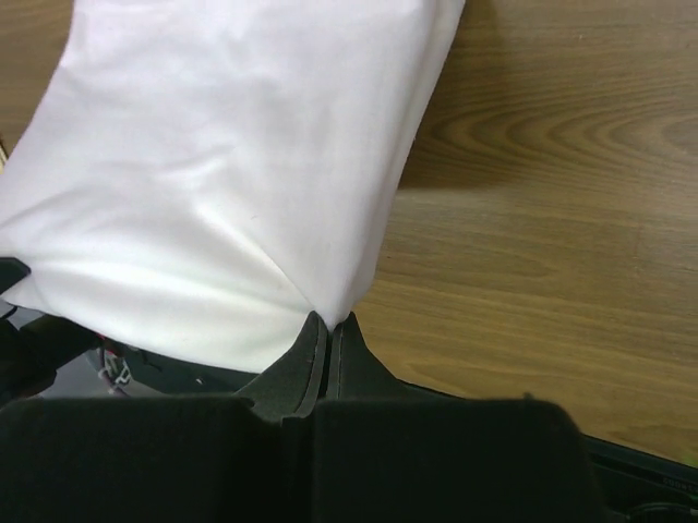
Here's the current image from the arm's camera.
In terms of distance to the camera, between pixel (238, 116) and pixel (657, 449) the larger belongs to pixel (657, 449).
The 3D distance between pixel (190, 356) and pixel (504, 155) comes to one hundred eighty-two millimetres.
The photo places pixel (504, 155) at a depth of two hundred twenty-four millimetres.
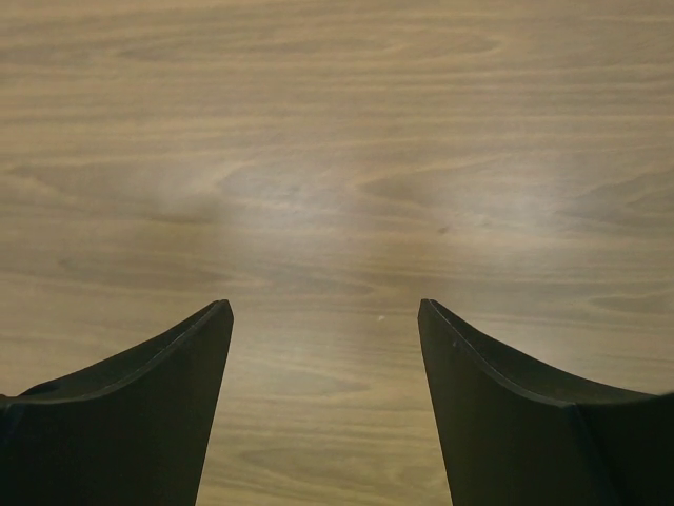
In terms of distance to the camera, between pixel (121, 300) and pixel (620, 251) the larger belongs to pixel (121, 300).
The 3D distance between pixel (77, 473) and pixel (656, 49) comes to three hundred thirty-eight millimetres.
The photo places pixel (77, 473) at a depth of sixty-four millimetres.
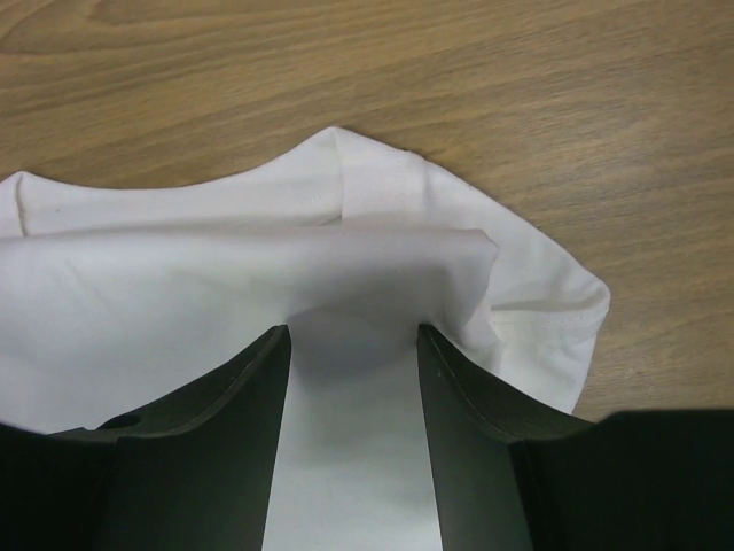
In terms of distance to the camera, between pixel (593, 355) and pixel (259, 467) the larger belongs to pixel (593, 355).
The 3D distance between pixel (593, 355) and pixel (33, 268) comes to two hundred eleven millimetres.
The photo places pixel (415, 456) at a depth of one hundred sixty-nine millimetres.
